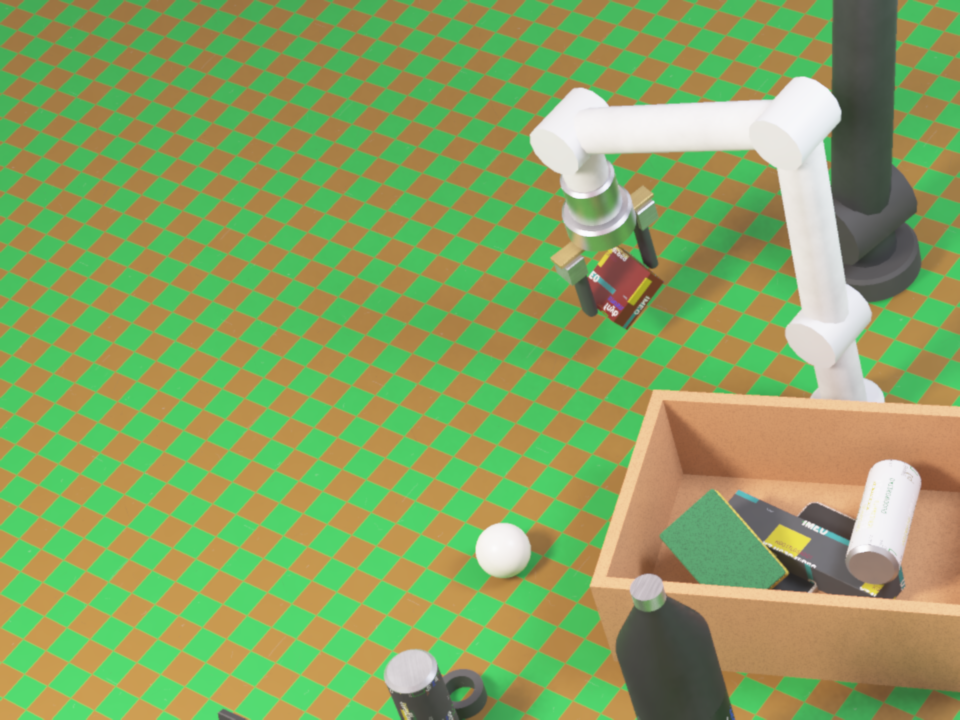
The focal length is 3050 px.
### What's the depth of the can at (883,522) in this frame (metres)?
2.99 m

### What's the depth of the sponge at (721,547) in this frame (metres)?
3.04 m

### What's the depth of pixel (795,462) in this frame (metres)?
3.14 m

### What's the depth of the bottle at (669,658) in this frame (metres)?
2.73 m

### What's the depth of pixel (640,297) in this frame (metres)?
3.29 m

### What's the depth of pixel (676,650) in this frame (metres)?
2.73 m

### What's the distance from my viewpoint to pixel (86,251) (metres)?
3.68 m

### What's the range from the camera to pixel (868,254) (metres)?
3.30 m

